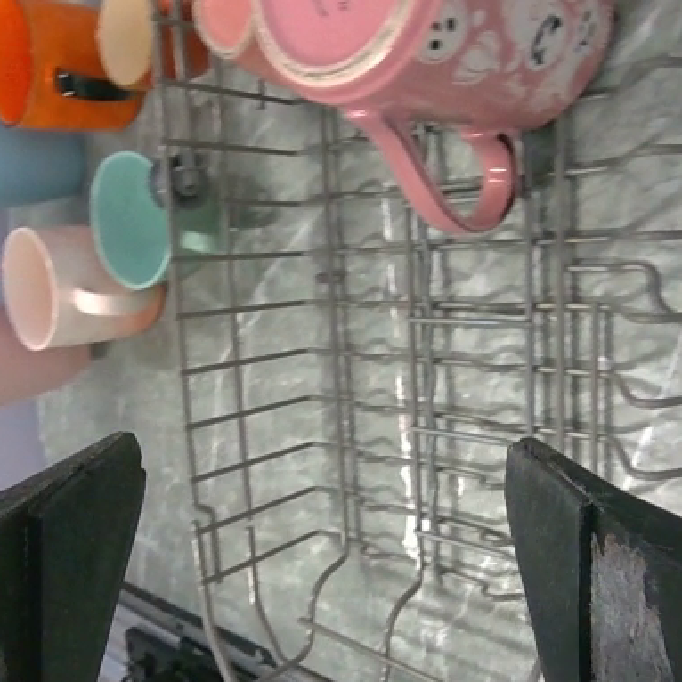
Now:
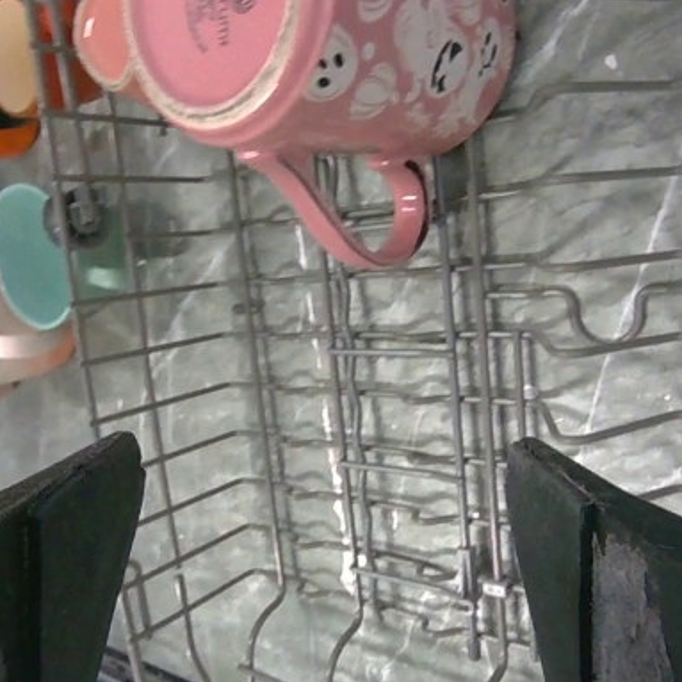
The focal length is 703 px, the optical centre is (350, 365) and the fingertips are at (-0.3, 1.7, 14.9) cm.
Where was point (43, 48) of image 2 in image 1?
[162, 21]
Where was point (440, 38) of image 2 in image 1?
[543, 12]
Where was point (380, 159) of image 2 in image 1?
[473, 130]
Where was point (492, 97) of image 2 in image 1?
[586, 74]
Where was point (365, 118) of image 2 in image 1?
[468, 84]
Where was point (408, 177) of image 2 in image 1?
[499, 150]
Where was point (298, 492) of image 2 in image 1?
[366, 456]
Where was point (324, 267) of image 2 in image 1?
[408, 239]
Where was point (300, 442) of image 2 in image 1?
[372, 408]
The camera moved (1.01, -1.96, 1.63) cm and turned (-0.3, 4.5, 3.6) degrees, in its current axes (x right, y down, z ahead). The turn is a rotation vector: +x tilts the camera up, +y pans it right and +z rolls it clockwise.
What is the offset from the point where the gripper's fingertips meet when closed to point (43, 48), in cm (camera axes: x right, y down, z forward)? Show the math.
Same point in image 1: (162, 21)
Lens distortion: small
Without the rotation = (162, 21) rotated by (0.3, -4.5, -3.6) degrees = (79, 22)
Shift in x = 79 − 43 = 36 px
Pixels from centre = 79 − 350 = -271 px
Depth = (focal length × move right − pixels from centre × move ahead) / shift = (703 × 1.01 − (-271) × 1.63) / 36 = (710.03 − (-441.73)) / 36 = 1151.76 / 36 = 32.0 cm
Right of the camera ≈ -14.1 cm
Down from the camera ≈ -14.5 cm
Offset = (right, down, depth) − fingertips = (-14.1, -14.5, 32.0) − (-0.3, 1.7, 14.9) = (-13.8, -16.2, 17.1) cm
Between the fingers? no
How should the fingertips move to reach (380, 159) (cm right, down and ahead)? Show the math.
Same point in image 1: (473, 130)
Lens distortion: small
Without the rotation = (473, 130) rotated by (0.3, -4.5, -3.6) degrees = (402, 123)
Shift in y = 123 − 159 = -36 px
Pixels from centre = 123 − 365 = -242 px
Depth = (focal length × move down − pixels from centre × move ahead) / shift = (703 × (-1.96) − (-242) × 1.63) / (-36) = (-1377.88 − (-394.46)) / (-36) = -983.42 / (-36) = 27.3 cm
Right of the camera = (x − centre x) × depth / focal length = (380 − 350) × 27.3 / 703 = 1.2 cm
Down from the camera = (y − centre y) × depth / focal length = (159 − 365) × 27.3 / 703 = -8.0 cm
Offset = (right, down, depth) − fingertips = (1.2, -8.0, 27.3) − (-0.3, 1.7, 14.9) = (1.5, -9.7, 12.4) cm
Between the fingers? no
